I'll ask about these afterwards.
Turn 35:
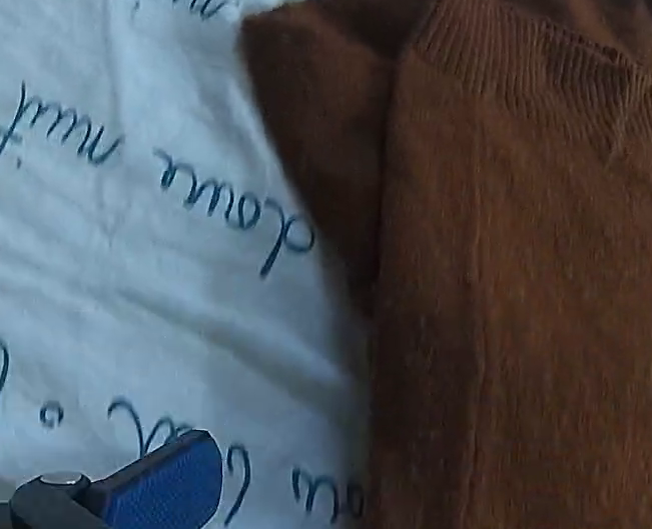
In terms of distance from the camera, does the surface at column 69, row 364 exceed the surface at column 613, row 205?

No.

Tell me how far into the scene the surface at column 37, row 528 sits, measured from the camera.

Around 0.09m.

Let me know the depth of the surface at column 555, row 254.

It's about 0.22m away.

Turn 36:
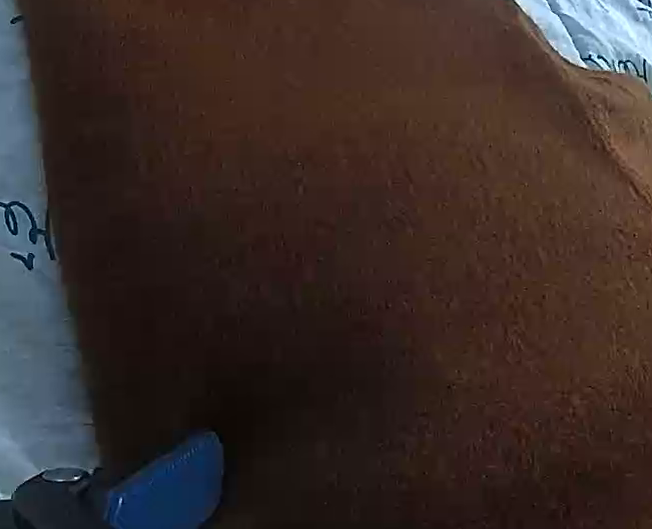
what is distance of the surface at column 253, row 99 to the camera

Close to 0.19m.

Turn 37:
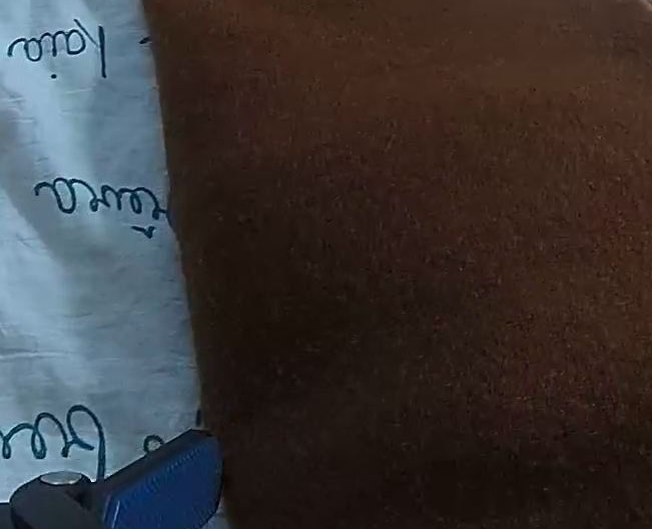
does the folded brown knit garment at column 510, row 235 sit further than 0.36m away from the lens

No.

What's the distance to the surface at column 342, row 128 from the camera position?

Depth: 0.19m.

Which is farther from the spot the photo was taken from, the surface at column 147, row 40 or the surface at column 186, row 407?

The surface at column 147, row 40, by depth.

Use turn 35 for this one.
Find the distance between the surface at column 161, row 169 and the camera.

About 0.19m.

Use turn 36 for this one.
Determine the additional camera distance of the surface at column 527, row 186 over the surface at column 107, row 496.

Looks like 0.10m.

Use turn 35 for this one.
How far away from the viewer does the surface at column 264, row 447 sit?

It's roughly 0.17m from the lens.

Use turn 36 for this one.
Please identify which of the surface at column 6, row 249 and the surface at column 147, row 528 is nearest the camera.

The surface at column 147, row 528 is nearer.

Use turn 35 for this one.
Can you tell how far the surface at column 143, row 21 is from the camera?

0.21m, roughly.

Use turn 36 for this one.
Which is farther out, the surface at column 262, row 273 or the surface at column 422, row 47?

The surface at column 422, row 47 is the more distant one.

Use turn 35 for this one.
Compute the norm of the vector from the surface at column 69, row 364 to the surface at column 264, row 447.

Close to 0.05m.

